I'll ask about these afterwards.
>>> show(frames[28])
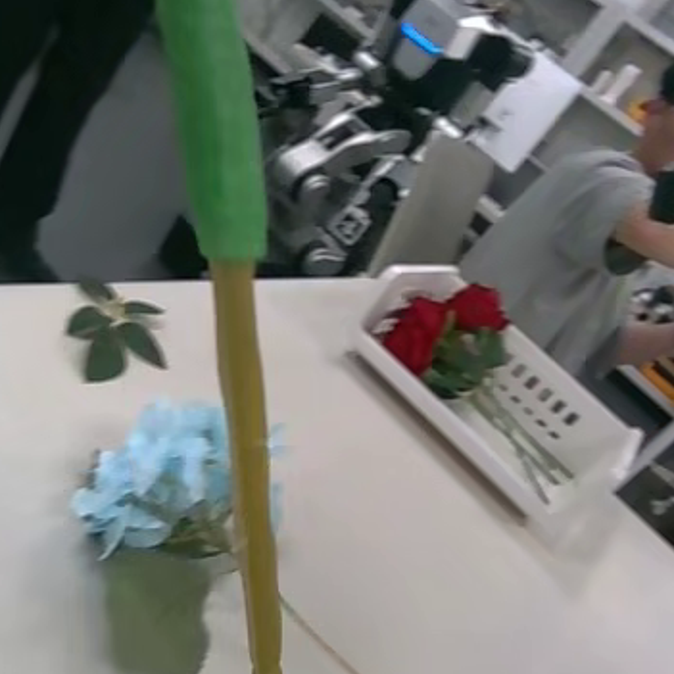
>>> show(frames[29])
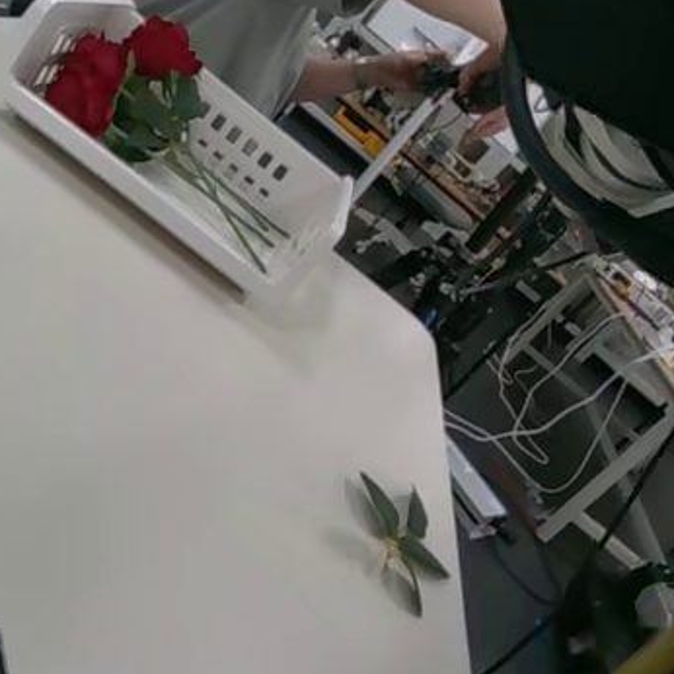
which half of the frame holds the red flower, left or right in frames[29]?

Left.

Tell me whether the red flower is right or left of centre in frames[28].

Right.

